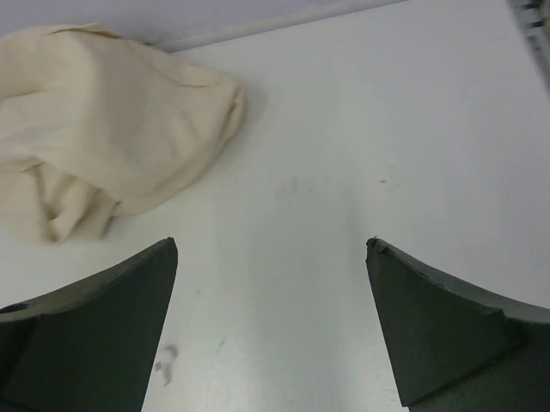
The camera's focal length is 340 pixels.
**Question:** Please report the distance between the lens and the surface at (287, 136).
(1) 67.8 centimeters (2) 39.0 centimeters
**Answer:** 2

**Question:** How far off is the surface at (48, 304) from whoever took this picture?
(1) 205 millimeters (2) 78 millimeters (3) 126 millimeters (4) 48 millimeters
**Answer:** 2

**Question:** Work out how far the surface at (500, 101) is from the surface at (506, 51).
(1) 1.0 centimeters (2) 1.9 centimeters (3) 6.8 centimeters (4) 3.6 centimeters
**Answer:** 3

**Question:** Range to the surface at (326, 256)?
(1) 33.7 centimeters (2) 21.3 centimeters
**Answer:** 1

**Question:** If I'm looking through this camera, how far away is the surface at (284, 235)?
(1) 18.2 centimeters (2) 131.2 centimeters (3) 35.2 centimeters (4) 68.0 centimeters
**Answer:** 3

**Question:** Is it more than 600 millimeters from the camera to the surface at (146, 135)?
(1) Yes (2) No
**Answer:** 2

